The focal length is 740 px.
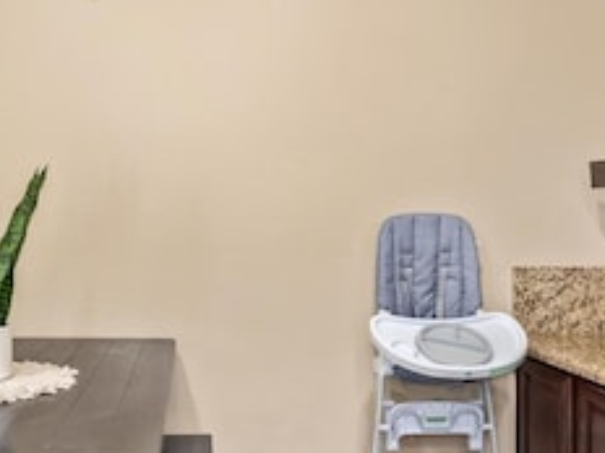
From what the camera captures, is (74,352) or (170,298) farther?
(170,298)

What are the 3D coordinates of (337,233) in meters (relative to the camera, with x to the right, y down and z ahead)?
(0.13, 0.02, 3.12)

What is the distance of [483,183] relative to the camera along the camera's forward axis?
10.6ft

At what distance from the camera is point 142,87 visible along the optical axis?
2.97 meters

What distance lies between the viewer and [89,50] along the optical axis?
293 cm

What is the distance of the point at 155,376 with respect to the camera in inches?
87.0

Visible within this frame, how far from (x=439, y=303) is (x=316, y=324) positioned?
0.50 metres

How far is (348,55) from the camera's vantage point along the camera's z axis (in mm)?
3126

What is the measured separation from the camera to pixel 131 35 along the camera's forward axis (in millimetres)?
2961

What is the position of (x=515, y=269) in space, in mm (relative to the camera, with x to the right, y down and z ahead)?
(876, 177, 3250)

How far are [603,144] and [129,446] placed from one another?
8.41 feet

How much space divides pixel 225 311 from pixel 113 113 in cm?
94

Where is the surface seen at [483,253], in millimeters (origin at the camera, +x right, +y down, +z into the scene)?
(744, 111, 3232)

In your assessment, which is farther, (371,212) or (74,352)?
(371,212)

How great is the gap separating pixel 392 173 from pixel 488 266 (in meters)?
0.57

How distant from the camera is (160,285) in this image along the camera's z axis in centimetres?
300

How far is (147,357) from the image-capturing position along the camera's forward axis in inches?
97.0

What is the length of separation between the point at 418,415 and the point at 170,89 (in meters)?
1.63

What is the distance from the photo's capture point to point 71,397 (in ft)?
6.21

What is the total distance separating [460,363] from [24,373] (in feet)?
4.97
